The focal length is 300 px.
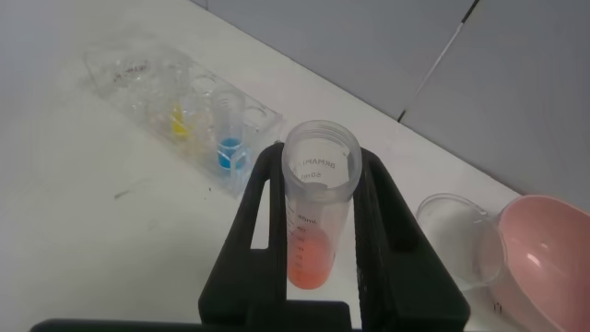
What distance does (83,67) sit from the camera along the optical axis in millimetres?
438

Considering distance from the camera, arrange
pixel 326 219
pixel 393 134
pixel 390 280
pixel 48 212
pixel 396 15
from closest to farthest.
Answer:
pixel 390 280 → pixel 326 219 → pixel 48 212 → pixel 396 15 → pixel 393 134

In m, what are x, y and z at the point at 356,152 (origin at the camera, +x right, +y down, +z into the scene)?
(0.023, -0.006, 0.110)

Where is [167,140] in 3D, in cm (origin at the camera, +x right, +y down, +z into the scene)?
(-15.9, -3.6, 37.9)

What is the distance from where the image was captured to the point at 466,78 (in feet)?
1.194

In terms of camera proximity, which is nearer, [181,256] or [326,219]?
[326,219]

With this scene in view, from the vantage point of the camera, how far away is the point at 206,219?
12.88 inches

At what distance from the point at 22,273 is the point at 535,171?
58.5 cm

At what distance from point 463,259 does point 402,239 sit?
32.4cm

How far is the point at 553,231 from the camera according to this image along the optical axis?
1.123 ft

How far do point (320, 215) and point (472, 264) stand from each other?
32.0 cm

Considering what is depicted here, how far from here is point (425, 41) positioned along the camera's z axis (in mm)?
365

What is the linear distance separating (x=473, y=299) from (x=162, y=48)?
557mm

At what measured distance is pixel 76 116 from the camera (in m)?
0.387

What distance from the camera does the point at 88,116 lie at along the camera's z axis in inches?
15.33

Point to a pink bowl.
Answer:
(544, 254)

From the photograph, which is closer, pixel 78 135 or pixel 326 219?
pixel 326 219

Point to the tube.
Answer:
(313, 230)

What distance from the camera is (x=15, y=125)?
1.203ft
